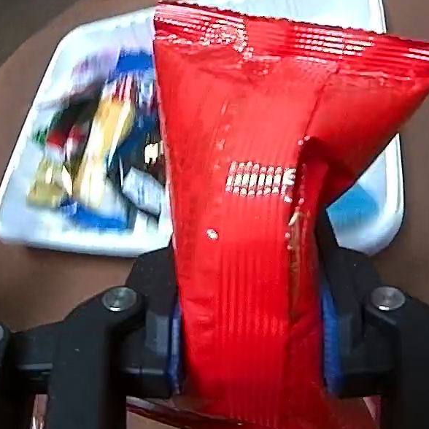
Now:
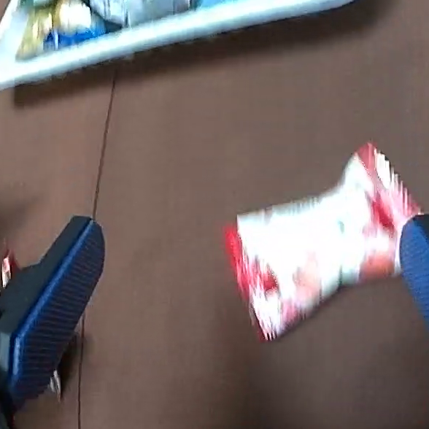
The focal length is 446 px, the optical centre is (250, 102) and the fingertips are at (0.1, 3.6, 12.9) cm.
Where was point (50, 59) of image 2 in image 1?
[70, 234]
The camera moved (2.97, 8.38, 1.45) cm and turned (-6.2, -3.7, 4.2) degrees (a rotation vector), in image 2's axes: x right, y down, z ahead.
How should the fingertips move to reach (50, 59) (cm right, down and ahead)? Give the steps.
Match in image 1: (70, 234)
Lens distortion: too large to triangulate
Estimated depth ≈ 26.0 cm
Right of the camera ≈ -12.6 cm
Down from the camera ≈ -2.7 cm
Offset = (right, down, depth) - fingertips = (-12.6, -2.7, 26.0) - (0.1, 3.6, 12.9) = (-12.7, -6.3, 13.1) cm
Between the fingers? no
